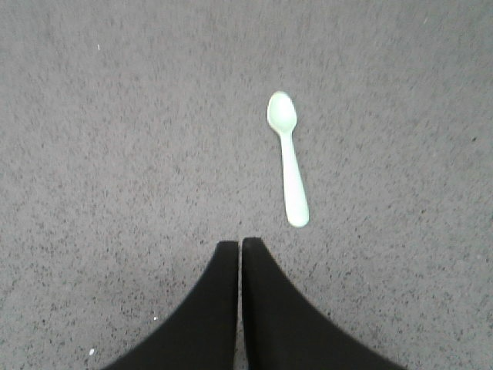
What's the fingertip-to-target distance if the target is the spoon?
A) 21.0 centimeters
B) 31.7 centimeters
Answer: B
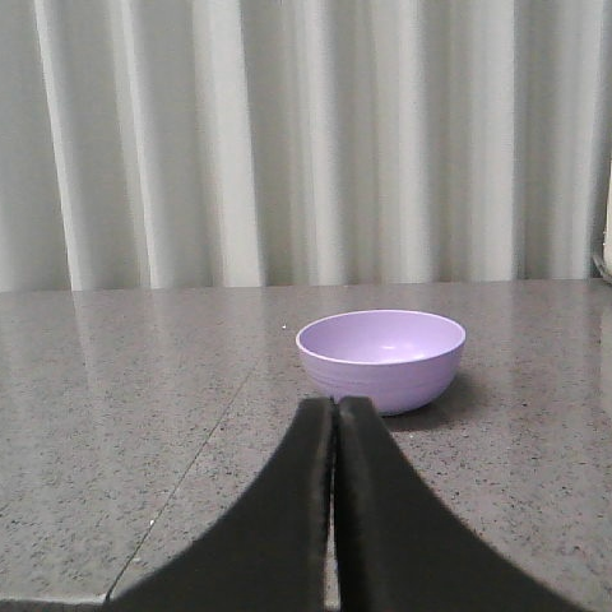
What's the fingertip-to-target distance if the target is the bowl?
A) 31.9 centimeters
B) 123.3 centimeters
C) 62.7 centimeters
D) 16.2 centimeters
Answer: A
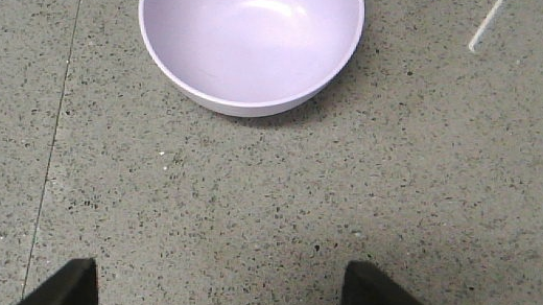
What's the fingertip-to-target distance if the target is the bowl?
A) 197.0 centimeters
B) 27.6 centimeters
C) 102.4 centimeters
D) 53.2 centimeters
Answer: B
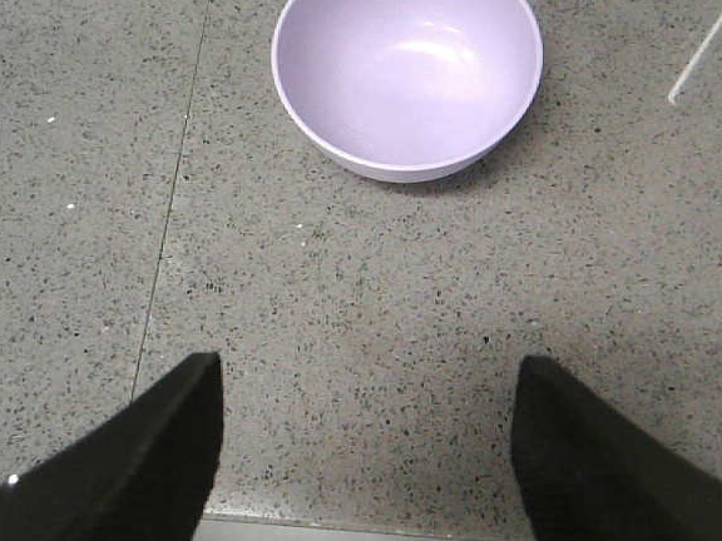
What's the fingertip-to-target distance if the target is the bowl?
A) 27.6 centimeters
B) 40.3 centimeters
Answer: A
